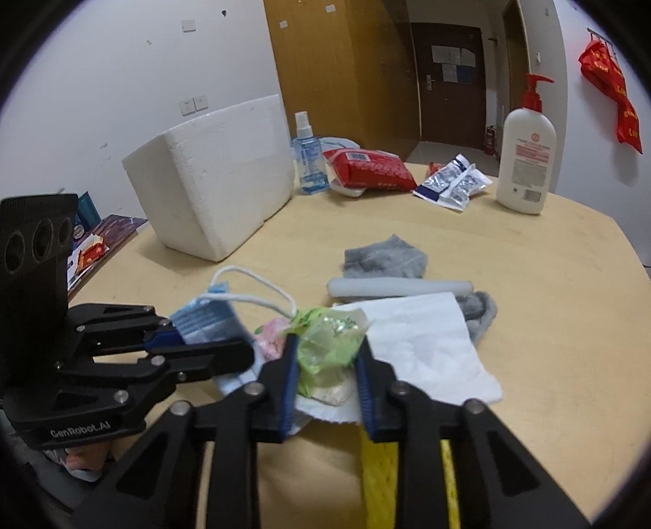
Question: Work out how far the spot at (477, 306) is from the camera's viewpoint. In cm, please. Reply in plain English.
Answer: The camera is separated from the spot at (477, 306) by 14.5 cm.

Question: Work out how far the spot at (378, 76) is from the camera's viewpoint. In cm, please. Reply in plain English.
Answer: The camera is separated from the spot at (378, 76) by 143.8 cm.

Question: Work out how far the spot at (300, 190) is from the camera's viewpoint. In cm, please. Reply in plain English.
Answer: The camera is separated from the spot at (300, 190) by 39.0 cm.

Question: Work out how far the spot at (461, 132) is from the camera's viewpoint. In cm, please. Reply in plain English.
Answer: The camera is separated from the spot at (461, 132) by 290.3 cm.

